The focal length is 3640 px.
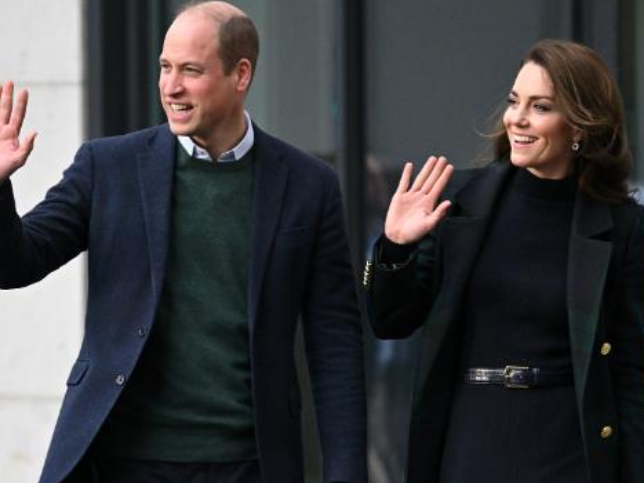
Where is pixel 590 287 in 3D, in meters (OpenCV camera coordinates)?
(0.71, 0.12, 9.59)

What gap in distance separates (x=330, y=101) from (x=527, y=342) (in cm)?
579

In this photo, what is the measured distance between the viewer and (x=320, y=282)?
939 centimetres

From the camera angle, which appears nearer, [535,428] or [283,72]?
[535,428]

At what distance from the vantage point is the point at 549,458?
9551 millimetres

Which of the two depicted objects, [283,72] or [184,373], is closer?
[184,373]

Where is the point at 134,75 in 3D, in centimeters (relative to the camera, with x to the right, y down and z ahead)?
(-81, -72, 1572)

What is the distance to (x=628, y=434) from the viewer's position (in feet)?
32.2

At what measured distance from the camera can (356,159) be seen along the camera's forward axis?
15.1m

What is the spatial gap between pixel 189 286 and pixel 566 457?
1.21m

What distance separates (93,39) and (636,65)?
98.2 inches

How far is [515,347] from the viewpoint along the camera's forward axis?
31.3 ft

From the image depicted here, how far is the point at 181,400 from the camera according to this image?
8.96 metres

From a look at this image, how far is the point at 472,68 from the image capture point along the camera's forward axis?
1475 cm

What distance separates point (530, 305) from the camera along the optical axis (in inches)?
378

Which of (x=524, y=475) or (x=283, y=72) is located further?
(x=283, y=72)

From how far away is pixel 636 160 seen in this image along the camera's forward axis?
14243mm

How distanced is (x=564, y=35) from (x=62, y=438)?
5834 mm

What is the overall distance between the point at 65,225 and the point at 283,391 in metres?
0.71

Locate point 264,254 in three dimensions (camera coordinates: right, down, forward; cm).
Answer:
(-14, 3, 910)

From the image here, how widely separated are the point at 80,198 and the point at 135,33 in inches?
261
